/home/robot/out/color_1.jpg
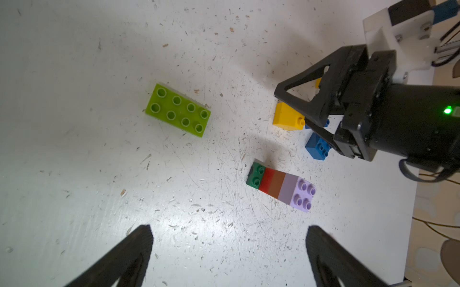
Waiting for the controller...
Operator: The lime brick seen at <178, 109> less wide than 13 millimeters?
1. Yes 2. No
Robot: 2.
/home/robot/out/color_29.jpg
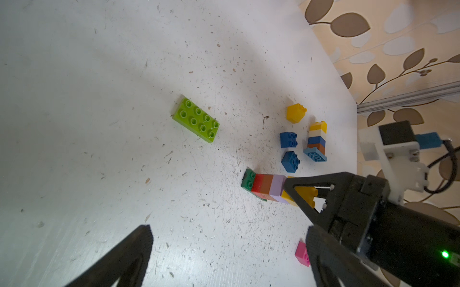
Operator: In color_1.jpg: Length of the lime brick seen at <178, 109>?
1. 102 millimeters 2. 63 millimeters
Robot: 2.
